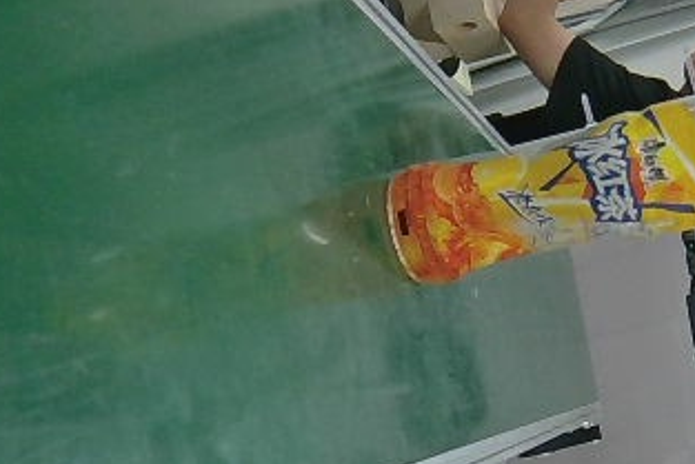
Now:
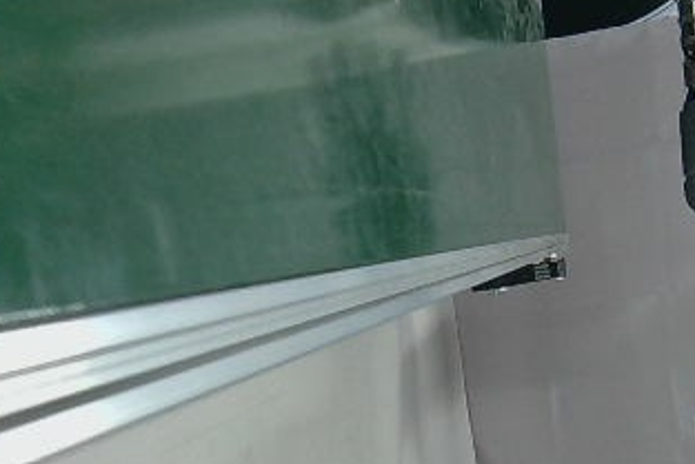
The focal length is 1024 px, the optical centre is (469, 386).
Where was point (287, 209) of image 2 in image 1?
[354, 440]
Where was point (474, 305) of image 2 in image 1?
out of view
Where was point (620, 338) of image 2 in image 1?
out of view
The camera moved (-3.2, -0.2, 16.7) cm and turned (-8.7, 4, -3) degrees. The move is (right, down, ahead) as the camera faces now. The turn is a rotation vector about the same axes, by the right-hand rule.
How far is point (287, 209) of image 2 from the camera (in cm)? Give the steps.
Same point in image 1: (354, 440)
Lens distortion: small
With the camera's turn undone = (354, 440) rotated by (8.7, -4, 3) degrees = (282, 276)
Disparity in y = 276 - 209 = 67 px
Pixels from centre = 276 - 386 = -110 px
Depth = (focal length · move down - pixels from centre · move ahead) / disparity = (1024 · (-0.2) - (-110) · 16.7) / 67 = (-204.8 - (-1837)) / 67 = 1632.2 / 67 = 24.4 cm
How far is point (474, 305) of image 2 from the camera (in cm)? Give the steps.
Same point in image 1: out of view, so can't triangulate
Depth ≈ 152.8 cm
